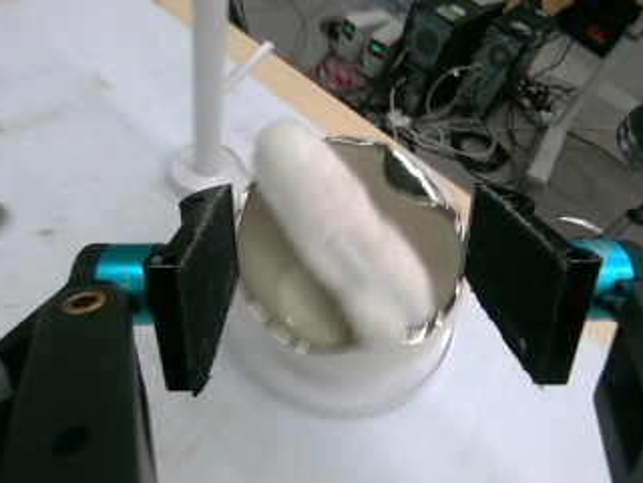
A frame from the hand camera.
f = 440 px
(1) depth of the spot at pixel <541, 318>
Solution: Maybe 8.5 centimeters.
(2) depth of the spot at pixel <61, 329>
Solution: Maybe 6.4 centimeters.
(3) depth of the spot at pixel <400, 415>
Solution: Maybe 27.1 centimeters.
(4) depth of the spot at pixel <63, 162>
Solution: Maybe 33.6 centimeters.
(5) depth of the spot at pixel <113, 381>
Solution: Maybe 5.5 centimeters.
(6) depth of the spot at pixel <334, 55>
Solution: Maybe 174.6 centimeters.
